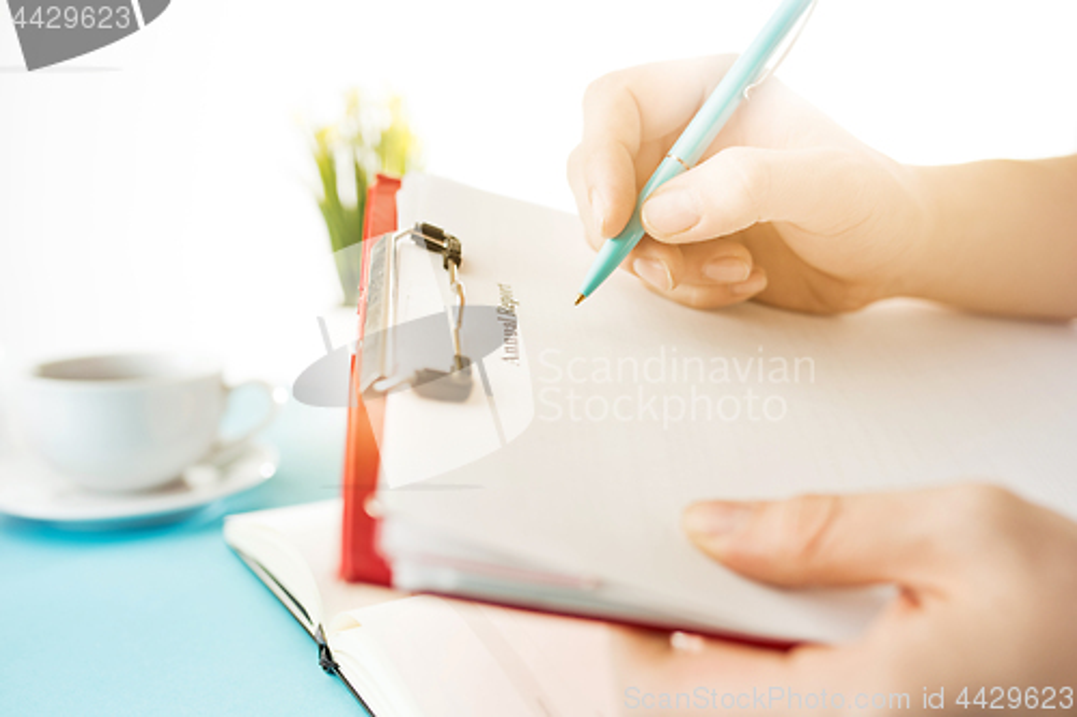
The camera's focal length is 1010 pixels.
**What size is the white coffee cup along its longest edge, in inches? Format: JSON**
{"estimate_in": 4.0}

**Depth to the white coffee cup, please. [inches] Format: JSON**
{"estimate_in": 15.5}

